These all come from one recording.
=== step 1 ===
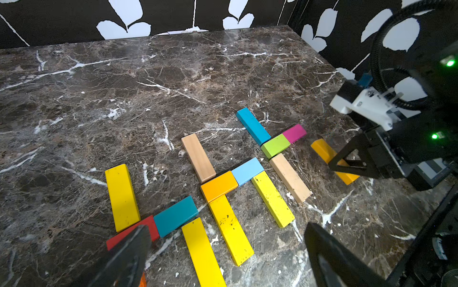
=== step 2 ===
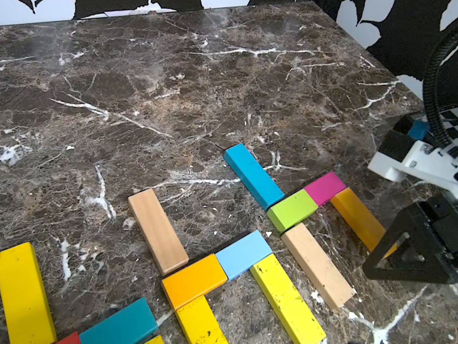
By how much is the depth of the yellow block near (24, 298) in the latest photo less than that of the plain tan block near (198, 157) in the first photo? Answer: 6.0 cm
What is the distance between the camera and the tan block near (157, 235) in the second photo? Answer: approximately 28.5 cm
